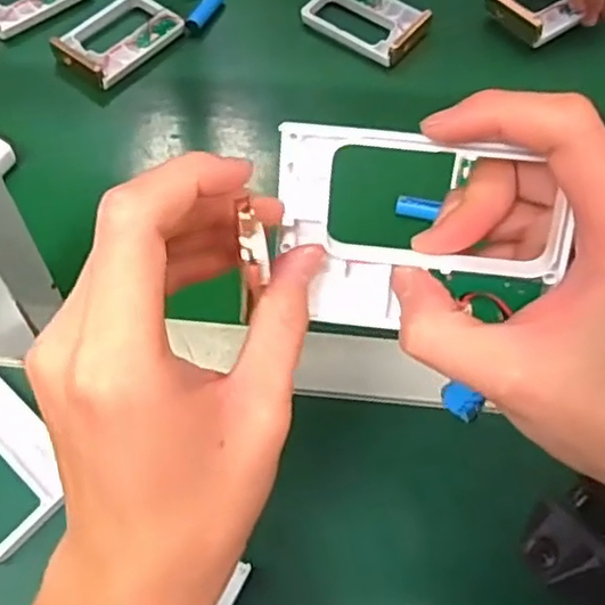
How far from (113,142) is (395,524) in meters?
0.357

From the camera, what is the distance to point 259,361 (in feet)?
0.719

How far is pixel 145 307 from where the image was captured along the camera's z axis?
0.608 feet

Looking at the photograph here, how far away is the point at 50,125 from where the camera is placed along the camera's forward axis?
57.2 centimetres

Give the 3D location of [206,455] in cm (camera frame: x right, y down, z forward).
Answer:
(-2.7, 4.0, 20.7)

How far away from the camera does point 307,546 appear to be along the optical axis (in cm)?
42.1

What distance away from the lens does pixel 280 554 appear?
41.9cm

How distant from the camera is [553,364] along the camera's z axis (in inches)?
8.67

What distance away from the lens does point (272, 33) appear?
2.073 ft

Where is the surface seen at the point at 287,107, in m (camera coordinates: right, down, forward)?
(-0.014, -0.166, 0.599)

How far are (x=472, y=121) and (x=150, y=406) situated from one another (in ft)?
0.387

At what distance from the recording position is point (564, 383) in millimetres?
222

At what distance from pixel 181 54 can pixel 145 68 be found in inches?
1.38

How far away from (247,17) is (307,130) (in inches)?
18.25

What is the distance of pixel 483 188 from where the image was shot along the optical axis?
0.780ft

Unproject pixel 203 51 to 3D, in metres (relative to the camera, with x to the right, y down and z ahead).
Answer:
(-0.088, -0.222, 0.620)
